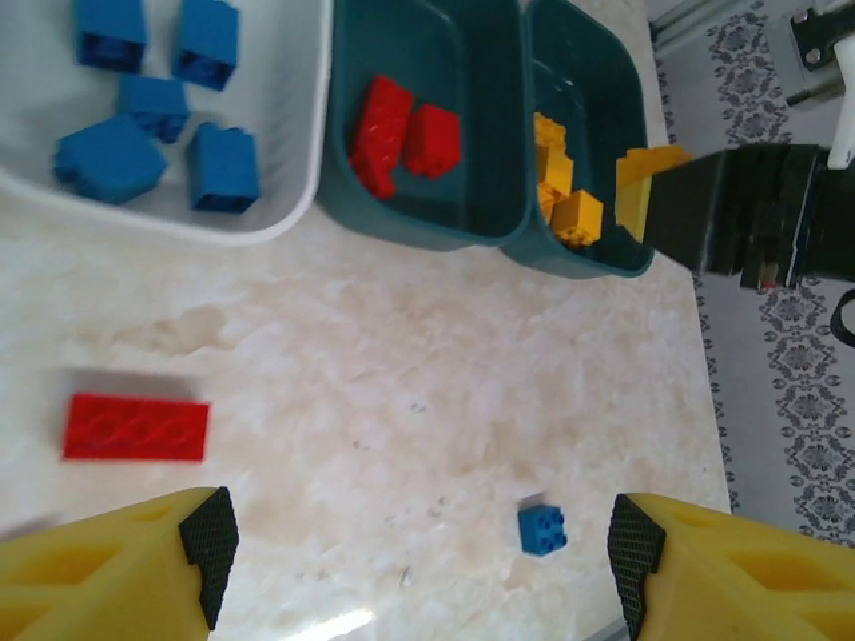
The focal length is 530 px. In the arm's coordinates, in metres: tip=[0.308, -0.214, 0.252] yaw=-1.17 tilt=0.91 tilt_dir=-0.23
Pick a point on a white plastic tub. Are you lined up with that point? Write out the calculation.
White plastic tub: at (287, 134)
Where the gripper would land if lowered straight down: (152, 469)
Error right in the picture ≈ 0.044 m
Error up in the picture ≈ 0.197 m
Picture right, in the arm's axes = (cos(yaw), sin(yaw)) = (cos(-1.17), sin(-1.17)) = (0.390, -0.921)
Picture up, in the arm's axes = (-sin(yaw), cos(yaw)) = (0.921, 0.390)
Move = error right · picture right + error up · picture up = 0.044 · (0.390, -0.921) + 0.197 · (0.921, 0.390) = (0.199, 0.036) m
Goal = tip + move = (0.308, -0.214) + (0.199, 0.036) = (0.507, -0.178) m
Length of the move = √(0.199² + 0.036²) = 0.202 m
Lined up (within 0.02 m)? 0.202 ≥ 0.02, so no
